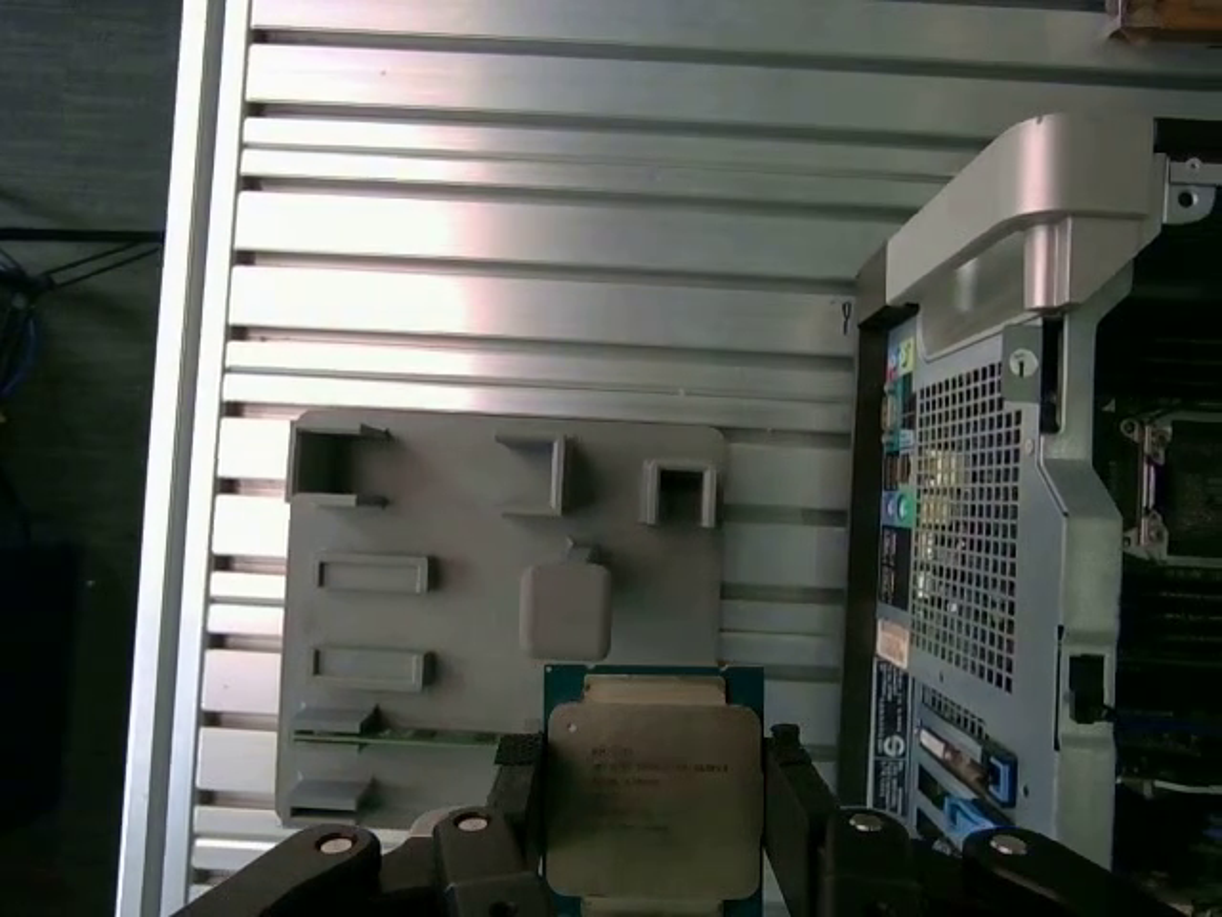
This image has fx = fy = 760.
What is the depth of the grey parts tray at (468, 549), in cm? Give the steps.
Physical size ≈ 21.6 cm
Edges: (287, 614), (716, 631)
Size in pixels = sqrt((716 - 287)^2 + (631 - 614)^2) = 429 px
Depth = focal length * physical size / size in pixels = 760 * 21.6 / 429 = 38.3 cm
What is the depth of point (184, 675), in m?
0.387
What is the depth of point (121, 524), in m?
1.239
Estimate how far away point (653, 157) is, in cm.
39.6
